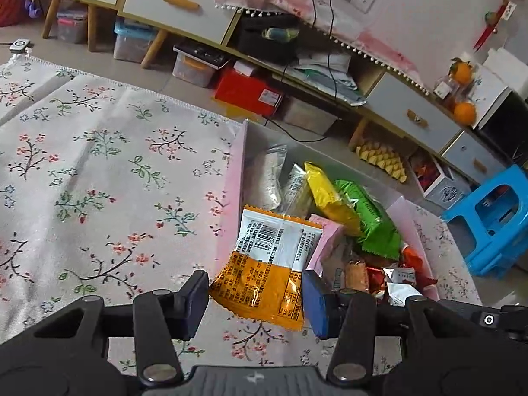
Input: The length of the red box at (248, 94) is what in inches?
Output: ~9.0 inches
Input: how far the pink box at (235, 178) from the floral tablecloth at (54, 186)
Give it in inches.
Output: ~6.4 inches
